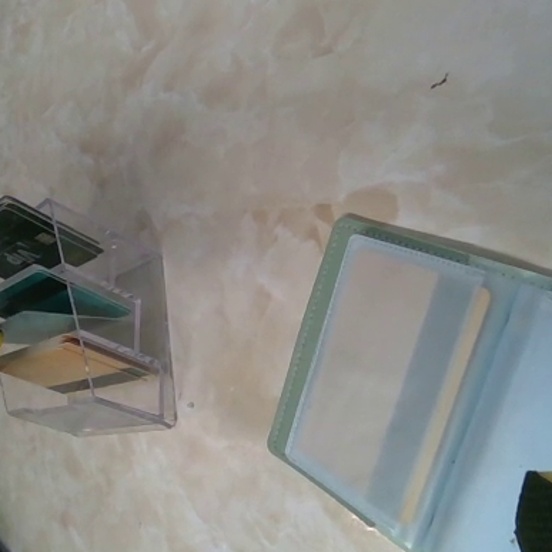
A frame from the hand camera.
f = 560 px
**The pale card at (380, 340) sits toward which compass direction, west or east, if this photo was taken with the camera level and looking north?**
East

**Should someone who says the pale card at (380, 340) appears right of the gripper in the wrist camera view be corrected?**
No

